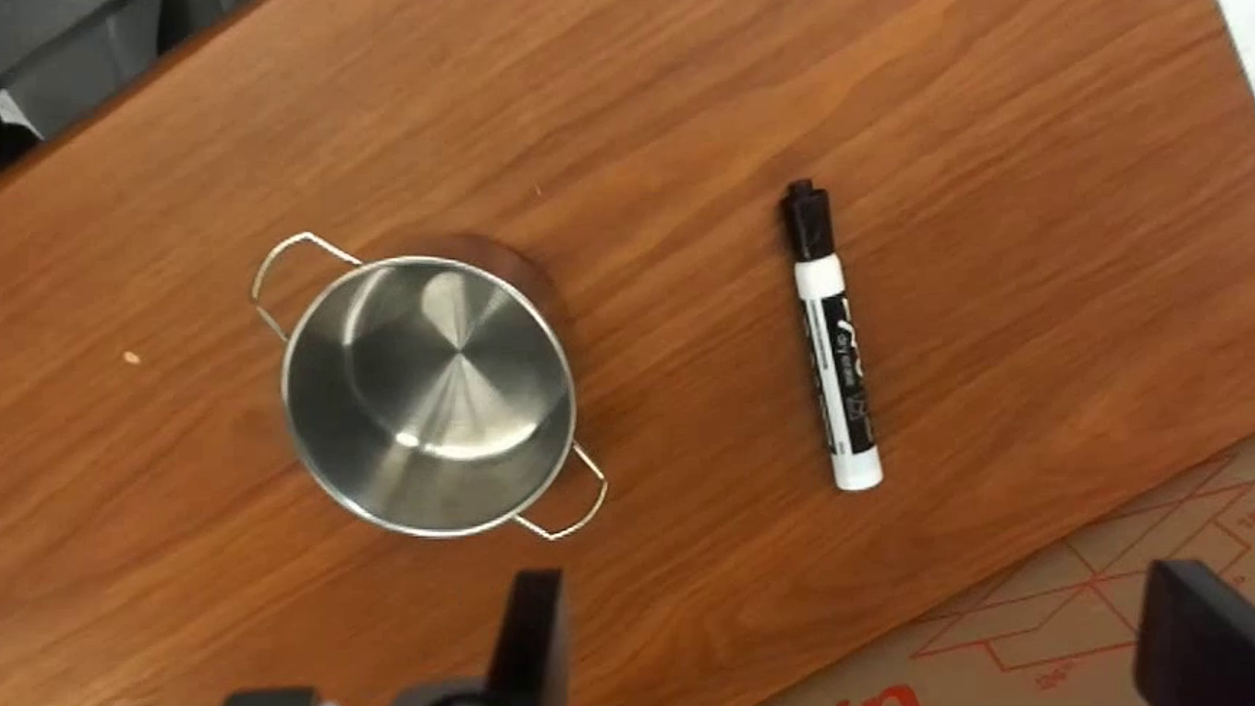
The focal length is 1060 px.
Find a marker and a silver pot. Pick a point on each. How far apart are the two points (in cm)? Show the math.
Marker: at (836, 350), depth ≈ 40.9 cm
Silver pot: at (429, 393), depth ≈ 41.7 cm
Difference across the image ≈ 15.9 cm
Depth difference = 41.7 - 40.9 = 0.8 cm
Total distance = sqrt(difference across the image^2 + depth difference^2) = sqrt(15.9^2 + 0.8^2) = 15.9 cm
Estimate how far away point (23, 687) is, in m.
0.453
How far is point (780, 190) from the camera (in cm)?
39.9
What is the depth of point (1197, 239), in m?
0.410
